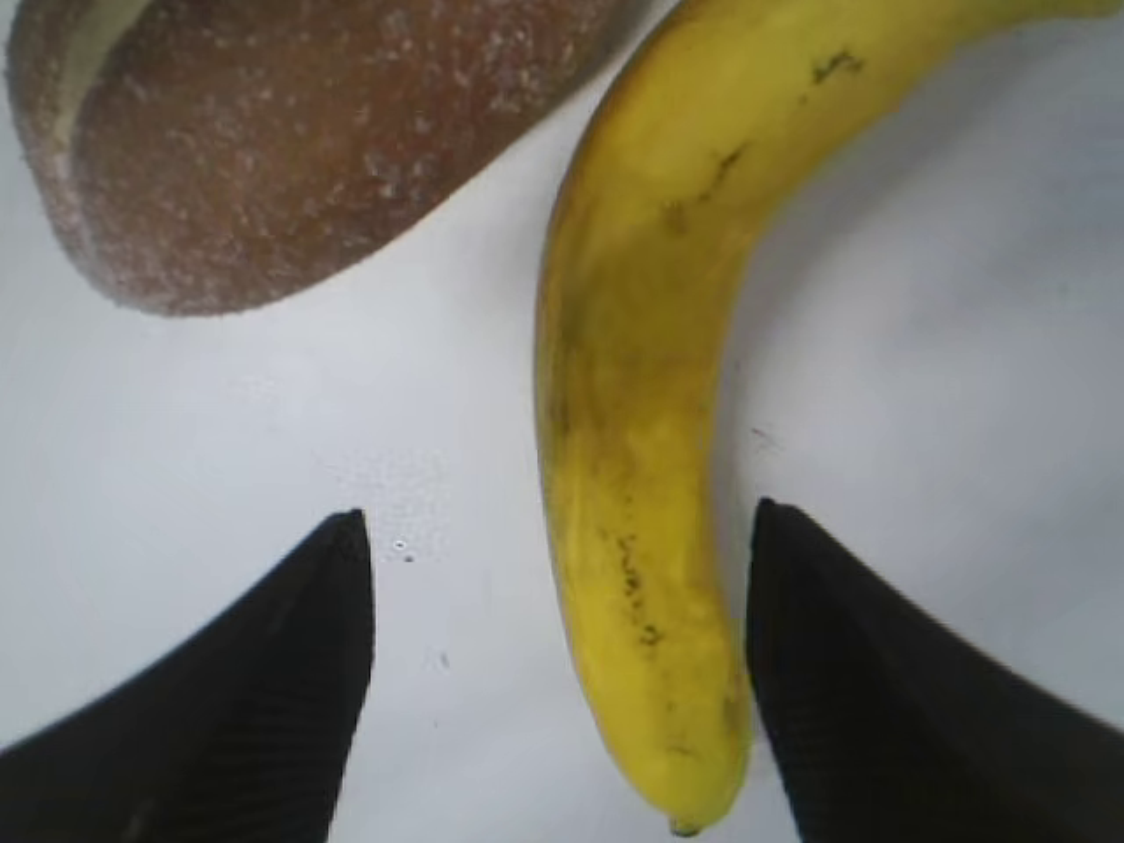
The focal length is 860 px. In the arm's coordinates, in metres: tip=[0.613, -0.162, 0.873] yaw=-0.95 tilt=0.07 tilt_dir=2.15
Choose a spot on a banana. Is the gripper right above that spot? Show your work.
Banana: at (643, 352)
Spot straight below the gripper: (568, 448)
Offset right in the image ≈ 0.013 m
Offset up in the image ≈ 0.019 m
Image right, in the arm's axes = (cos(yaw), sin(yaw)) = (cos(-0.95), sin(-0.95)) = (0.582, -0.813)
Image up, in the arm's axes = (-sin(yaw), cos(yaw)) = (0.813, 0.582)
Move = offset right × image right + offset up × image up = 0.013 × (0.582, -0.813) + 0.019 × (0.813, 0.582) = (0.023, 0.000) m
New position = tip + move = (0.613, -0.162) + (0.023, 0.000) = (0.636, -0.162) m
Length of the move = √(0.023² + 0.000²) = 0.023 m
Lined up (within 0.02 m)? 0.023 ≥ 0.02, so no
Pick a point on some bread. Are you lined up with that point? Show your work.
Bread: at (315, 123)
Spot straight below the gripper: (568, 448)
Offset right in the image ≈ -0.033 m
Offset up in the image ≈ 0.058 m
Image right, in the arm's axes = (cos(yaw), sin(yaw)) = (cos(-0.95), sin(-0.95)) = (0.582, -0.813)
Image up, in the arm's axes = (-sin(yaw), cos(yaw)) = (0.813, 0.582)
Move = offset right × image right + offset up × image up = -0.033 × (0.582, -0.813) + 0.058 × (0.813, 0.582) = (0.028, 0.061) m
New position = tip + move = (0.613, -0.162) + (0.028, 0.061) = (0.641, -0.101) m
Length of the move = √(0.028² + 0.061²) = 0.067 m
Lined up (within 0.02 m)? 0.067 ≥ 0.02, so no
